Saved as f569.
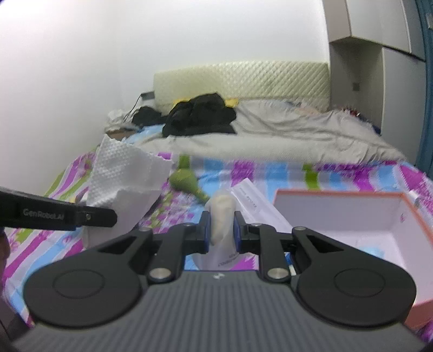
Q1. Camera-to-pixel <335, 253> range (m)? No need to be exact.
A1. About 0.07 m.

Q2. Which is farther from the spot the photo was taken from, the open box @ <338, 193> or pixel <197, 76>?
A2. Farther: pixel <197, 76>

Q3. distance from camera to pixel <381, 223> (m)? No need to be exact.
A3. It's 0.37 m away.

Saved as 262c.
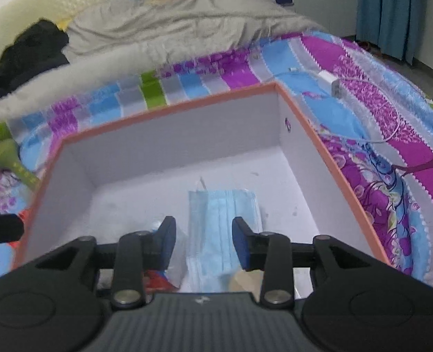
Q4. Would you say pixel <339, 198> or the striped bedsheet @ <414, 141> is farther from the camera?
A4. The striped bedsheet @ <414, 141> is the farther one.

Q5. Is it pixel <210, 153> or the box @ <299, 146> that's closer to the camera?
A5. Going with the box @ <299, 146>.

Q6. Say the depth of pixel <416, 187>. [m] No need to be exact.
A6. Its depth is about 0.26 m.

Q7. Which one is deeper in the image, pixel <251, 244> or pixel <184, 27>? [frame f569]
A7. Farther: pixel <184, 27>

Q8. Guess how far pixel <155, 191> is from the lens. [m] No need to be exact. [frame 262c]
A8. 0.39 m from the camera.

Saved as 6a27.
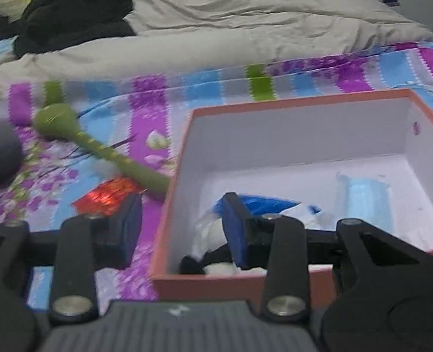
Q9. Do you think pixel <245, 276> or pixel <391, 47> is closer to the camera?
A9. Pixel <245, 276>, by the look of it.

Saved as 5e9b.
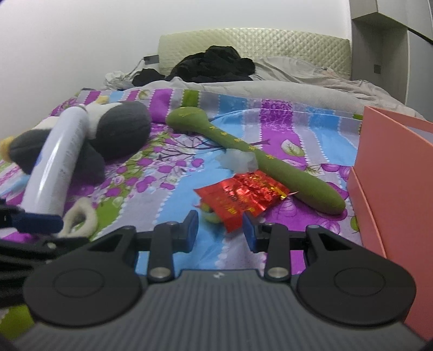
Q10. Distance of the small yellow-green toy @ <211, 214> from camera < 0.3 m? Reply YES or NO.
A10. YES

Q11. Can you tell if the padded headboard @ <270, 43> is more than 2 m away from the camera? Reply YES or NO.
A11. NO

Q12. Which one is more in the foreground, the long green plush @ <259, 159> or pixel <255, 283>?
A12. Going with pixel <255, 283>.

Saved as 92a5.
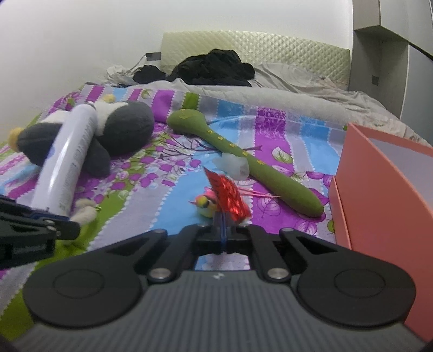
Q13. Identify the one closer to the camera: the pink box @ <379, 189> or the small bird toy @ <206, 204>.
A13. The pink box sits closer.

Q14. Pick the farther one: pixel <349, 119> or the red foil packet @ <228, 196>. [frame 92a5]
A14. The farther one is pixel <349, 119>.

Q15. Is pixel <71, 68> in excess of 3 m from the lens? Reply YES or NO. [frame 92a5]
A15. NO

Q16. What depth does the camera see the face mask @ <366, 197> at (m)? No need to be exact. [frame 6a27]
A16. Estimated at 0.43 m.

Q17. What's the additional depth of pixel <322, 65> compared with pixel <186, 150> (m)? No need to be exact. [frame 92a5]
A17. Looks like 1.10 m.

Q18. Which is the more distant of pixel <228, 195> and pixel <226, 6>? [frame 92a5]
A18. Pixel <226, 6> is more distant.

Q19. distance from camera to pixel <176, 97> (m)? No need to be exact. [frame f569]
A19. It's roughly 2.00 m from the lens.

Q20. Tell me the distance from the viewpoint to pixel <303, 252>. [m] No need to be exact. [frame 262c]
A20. Close to 0.10 m.

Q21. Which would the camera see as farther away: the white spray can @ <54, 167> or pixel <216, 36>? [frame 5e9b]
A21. My answer is pixel <216, 36>.

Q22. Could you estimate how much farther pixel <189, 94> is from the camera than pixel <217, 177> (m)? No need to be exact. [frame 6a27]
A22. 0.19 m, approximately.

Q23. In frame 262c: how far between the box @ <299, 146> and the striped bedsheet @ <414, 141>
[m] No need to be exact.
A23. The distance is about 0.23 m.

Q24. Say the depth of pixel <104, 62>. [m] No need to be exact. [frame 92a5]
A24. The depth is 1.48 m.

